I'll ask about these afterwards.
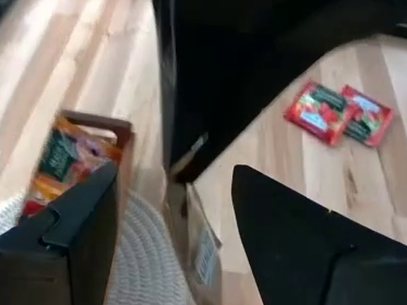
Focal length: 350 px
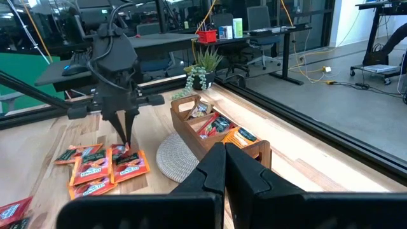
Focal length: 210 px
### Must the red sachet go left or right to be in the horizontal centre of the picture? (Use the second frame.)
right

